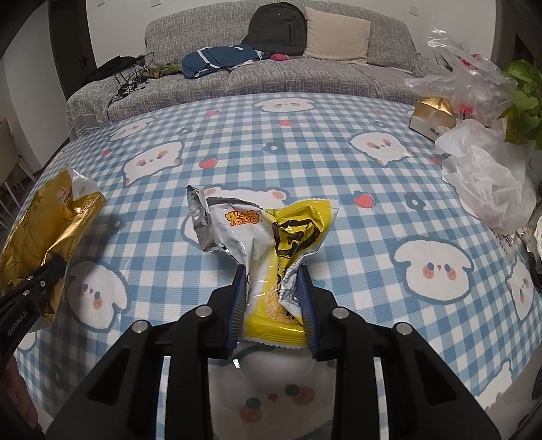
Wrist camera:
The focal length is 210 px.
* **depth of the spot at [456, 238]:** 17.2 cm.
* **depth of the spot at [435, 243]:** 17.1 cm.
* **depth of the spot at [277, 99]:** 38.3 cm.
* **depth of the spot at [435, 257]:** 16.2 cm.
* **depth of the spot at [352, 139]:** 28.3 cm.
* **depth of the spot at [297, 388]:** 10.9 cm.
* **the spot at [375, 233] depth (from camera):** 18.3 cm.
